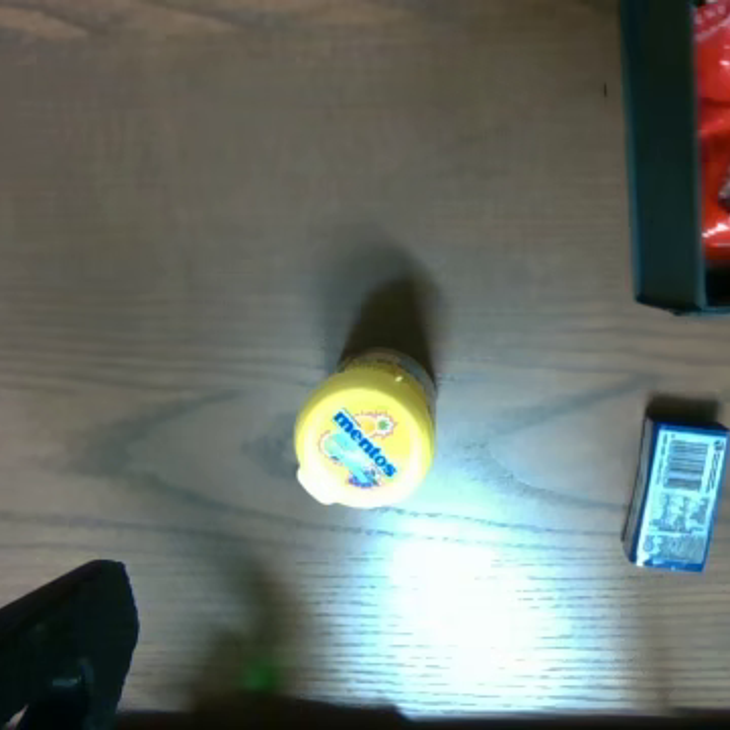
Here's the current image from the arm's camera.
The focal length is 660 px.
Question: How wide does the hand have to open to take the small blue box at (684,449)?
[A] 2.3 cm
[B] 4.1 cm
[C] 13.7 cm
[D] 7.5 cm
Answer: B

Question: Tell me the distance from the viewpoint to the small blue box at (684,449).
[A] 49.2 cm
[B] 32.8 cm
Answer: B

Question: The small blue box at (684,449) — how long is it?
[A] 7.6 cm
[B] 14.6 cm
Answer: A

